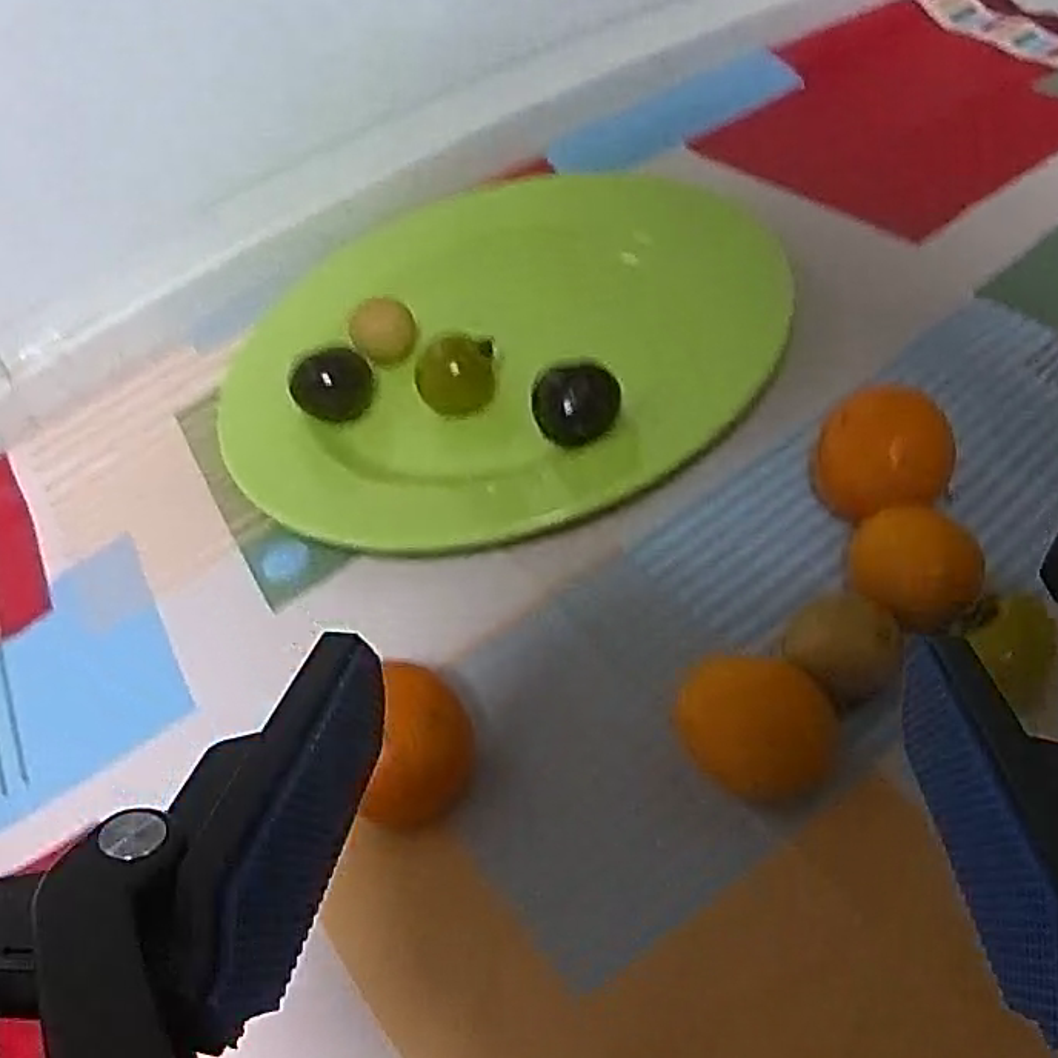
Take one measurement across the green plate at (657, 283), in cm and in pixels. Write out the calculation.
Real span ≈ 20.8 cm
Opposite edges: (226, 463), (786, 261)
Apparent span = √((786 - 226)² + (463 - 261)²) = 595 px
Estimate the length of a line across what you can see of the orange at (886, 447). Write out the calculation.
Real span ≈ 3.9 cm
Opposite edges: (811, 467), (951, 430)
Apparent span = √((951 - 811)² + (467 - 430)²) = 145 px
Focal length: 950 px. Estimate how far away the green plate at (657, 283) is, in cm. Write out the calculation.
Depth = focal length · real span / apparent span = 950 · 20.8 / 595 = 33.2 cm
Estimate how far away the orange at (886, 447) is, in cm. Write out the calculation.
Depth = focal length · real span / apparent span = 950 · 3.9 / 145 = 25.6 cm
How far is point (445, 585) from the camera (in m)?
0.27
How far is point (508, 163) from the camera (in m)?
0.44
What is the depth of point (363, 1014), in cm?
17.1
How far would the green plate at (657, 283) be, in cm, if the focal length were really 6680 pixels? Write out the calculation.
Depth = focal length · real span / apparent span = 6680 · 20.8 / 595 = 233.5 cm
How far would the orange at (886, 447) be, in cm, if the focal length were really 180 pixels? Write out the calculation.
Depth = focal length · real span / apparent span = 180 · 3.9 / 145 = 4.8 cm
